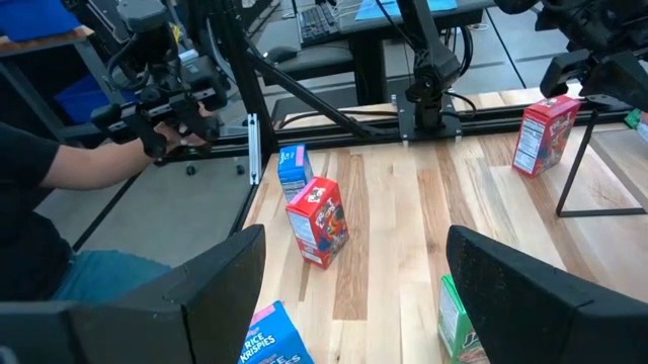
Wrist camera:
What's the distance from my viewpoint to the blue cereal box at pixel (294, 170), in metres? Depth: 0.510 m.
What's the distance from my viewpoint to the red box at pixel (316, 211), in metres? Depth: 0.439 m.
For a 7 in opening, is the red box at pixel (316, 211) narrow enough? yes
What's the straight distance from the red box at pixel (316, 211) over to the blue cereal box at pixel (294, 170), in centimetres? That's roughly 9.9 cm.
